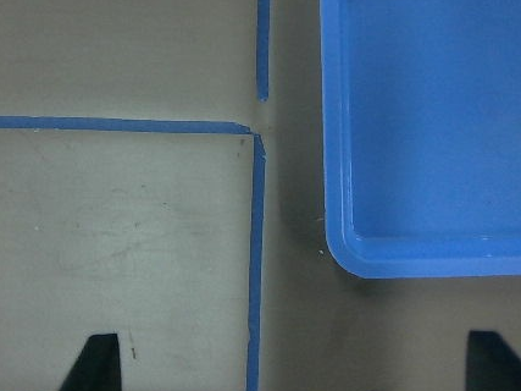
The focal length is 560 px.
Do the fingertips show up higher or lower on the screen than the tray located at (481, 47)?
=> lower
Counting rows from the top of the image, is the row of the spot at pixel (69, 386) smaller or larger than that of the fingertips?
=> larger
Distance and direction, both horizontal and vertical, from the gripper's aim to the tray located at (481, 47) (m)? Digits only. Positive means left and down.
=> (-0.172, -0.097)
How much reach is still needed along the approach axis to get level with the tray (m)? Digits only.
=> 0.307
